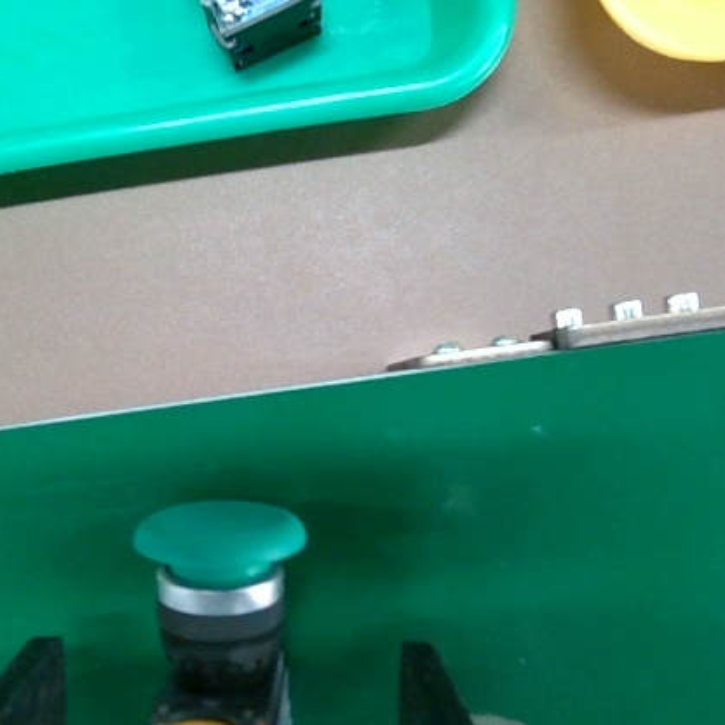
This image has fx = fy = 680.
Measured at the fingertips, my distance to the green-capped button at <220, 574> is 1.6 inches.
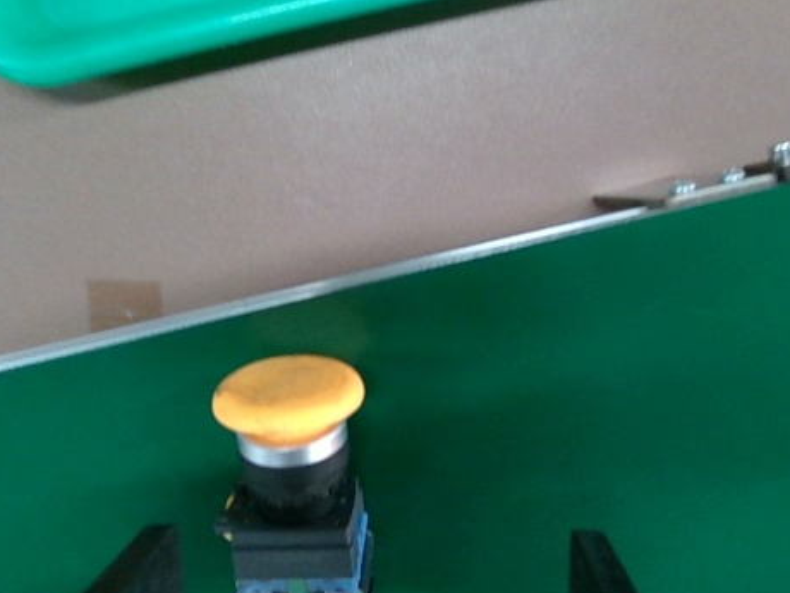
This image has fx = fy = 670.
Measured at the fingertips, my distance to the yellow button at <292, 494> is 1.1 inches.
